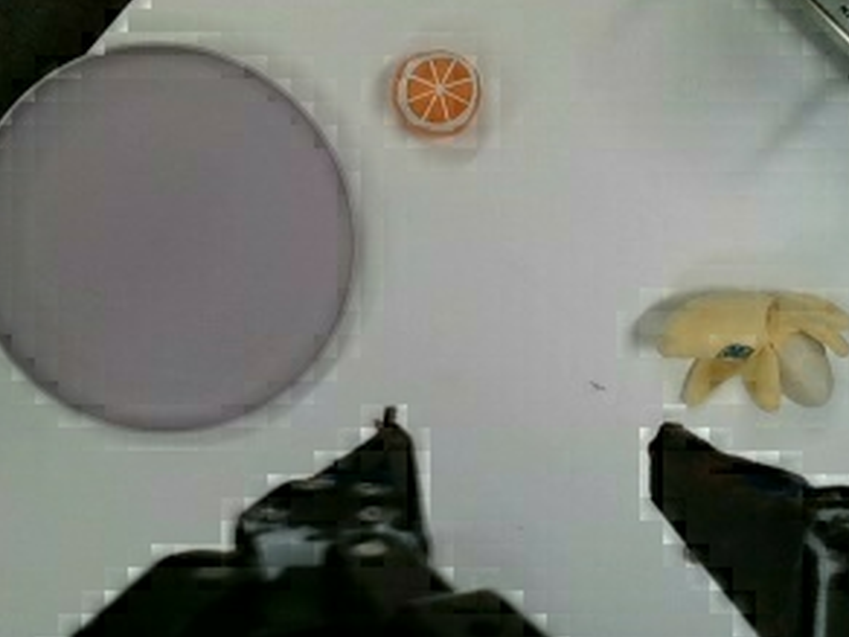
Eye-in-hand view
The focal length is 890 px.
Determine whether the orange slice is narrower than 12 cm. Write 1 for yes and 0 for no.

1

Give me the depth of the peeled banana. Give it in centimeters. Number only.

54.0

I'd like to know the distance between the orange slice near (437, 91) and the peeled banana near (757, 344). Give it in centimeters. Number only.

24.5

